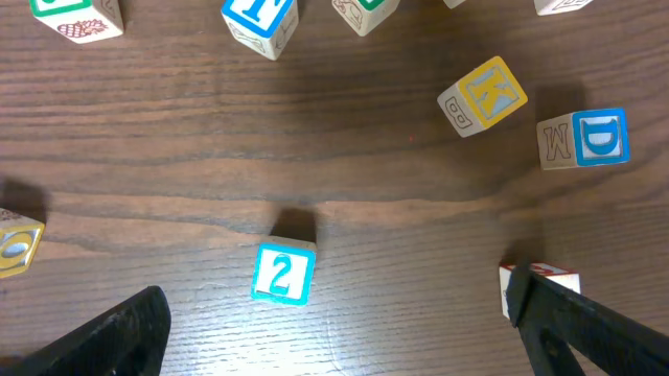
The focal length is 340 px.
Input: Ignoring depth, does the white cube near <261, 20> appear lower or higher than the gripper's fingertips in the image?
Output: higher
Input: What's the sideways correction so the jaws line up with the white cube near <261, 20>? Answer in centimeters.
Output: 3.6 centimeters to the left
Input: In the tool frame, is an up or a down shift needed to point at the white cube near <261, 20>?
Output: up
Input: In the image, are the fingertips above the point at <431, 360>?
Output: yes
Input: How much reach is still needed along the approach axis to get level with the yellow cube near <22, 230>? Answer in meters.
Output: 0.084 meters
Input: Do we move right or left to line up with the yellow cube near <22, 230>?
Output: left
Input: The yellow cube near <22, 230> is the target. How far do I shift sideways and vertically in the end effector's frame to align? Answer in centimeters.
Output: 16.9 centimeters to the left / 2.7 centimeters down
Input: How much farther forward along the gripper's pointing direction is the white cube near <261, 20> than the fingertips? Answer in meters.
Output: 0.122 meters
